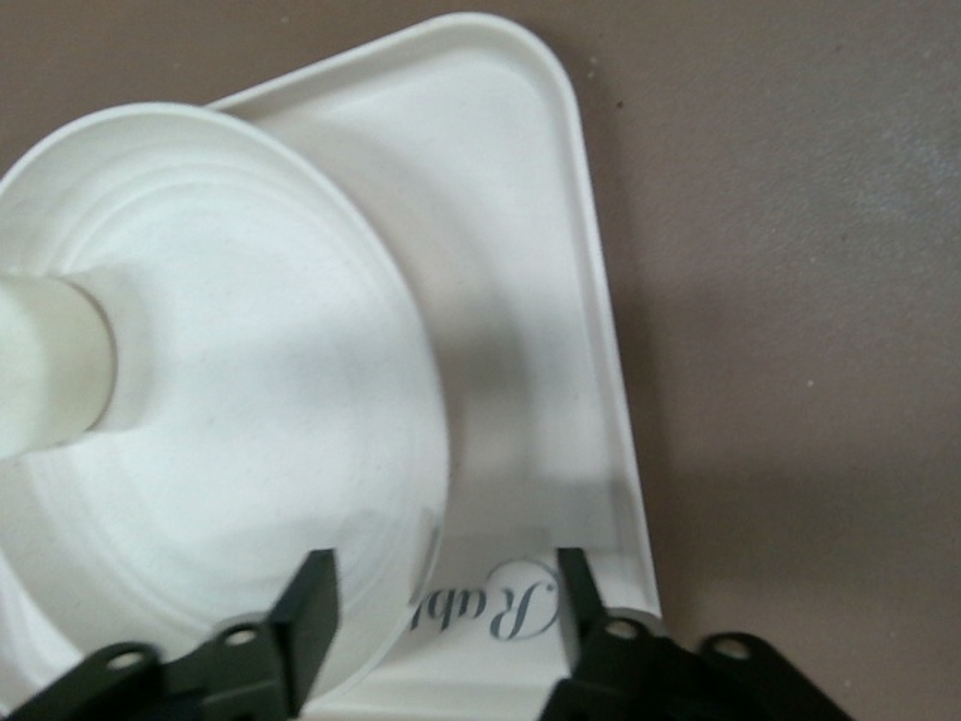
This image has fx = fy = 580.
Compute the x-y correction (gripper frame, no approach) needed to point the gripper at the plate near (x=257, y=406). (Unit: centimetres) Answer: The in-plane displacement from the gripper axis to the plate near (x=257, y=406) amounts to 7cm to the left and 4cm up.
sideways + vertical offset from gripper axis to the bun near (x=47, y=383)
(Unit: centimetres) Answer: The sideways and vertical offset from the gripper's axis to the bun near (x=47, y=383) is 14cm to the left and 5cm up.
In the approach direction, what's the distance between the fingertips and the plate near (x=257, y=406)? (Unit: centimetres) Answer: Roughly 4cm ahead of the tips.
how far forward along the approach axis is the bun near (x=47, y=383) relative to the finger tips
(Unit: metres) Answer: 0.04m from the fingertips.
